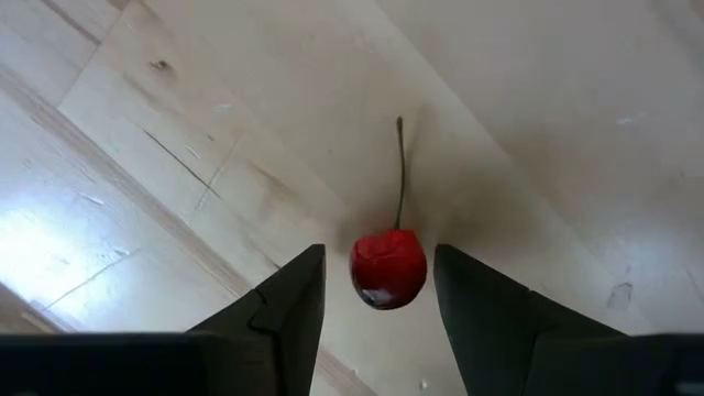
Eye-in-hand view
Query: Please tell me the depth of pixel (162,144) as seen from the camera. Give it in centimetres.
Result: 11.0 centimetres.
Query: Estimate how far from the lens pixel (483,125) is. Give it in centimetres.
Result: 10.1 centimetres.
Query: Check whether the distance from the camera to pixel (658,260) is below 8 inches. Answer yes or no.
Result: Yes.
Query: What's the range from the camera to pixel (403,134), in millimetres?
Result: 104 millimetres.
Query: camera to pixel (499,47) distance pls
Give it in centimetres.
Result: 9.5 centimetres.
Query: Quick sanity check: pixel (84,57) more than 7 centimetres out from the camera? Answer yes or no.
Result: Yes.
